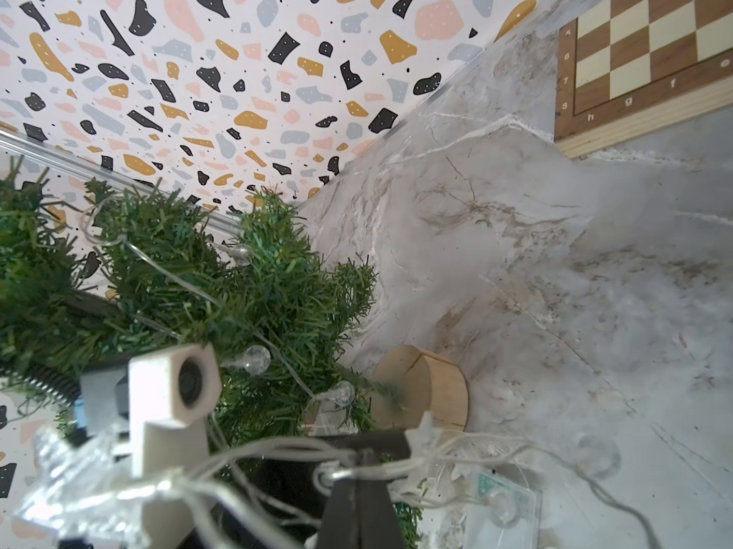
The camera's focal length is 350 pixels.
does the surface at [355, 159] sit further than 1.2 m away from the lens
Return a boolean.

false

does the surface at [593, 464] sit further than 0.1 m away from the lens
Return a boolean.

true

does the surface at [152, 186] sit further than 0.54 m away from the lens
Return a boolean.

true

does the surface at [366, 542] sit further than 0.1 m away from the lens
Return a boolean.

false

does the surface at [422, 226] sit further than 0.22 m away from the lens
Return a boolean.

true

